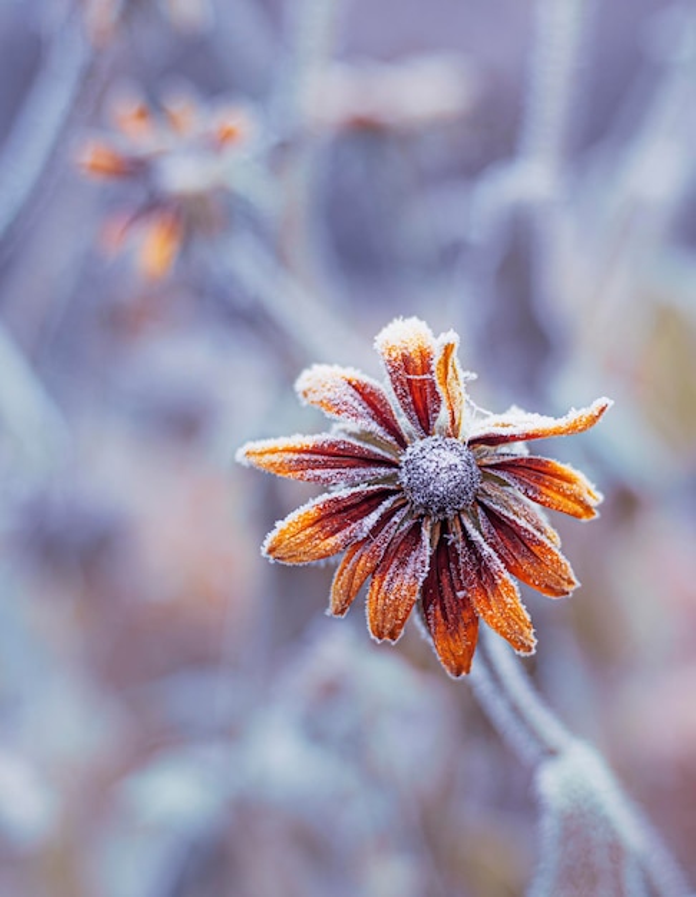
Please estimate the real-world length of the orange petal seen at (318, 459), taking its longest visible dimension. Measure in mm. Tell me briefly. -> Taking its longest dimension, the orange petal seen at (318, 459) measures about 30 mm.
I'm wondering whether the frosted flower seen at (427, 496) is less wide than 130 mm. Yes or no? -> Yes.
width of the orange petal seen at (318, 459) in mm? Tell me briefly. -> To grasp the orange petal seen at (318, 459), the gripper must open about 9 mm.
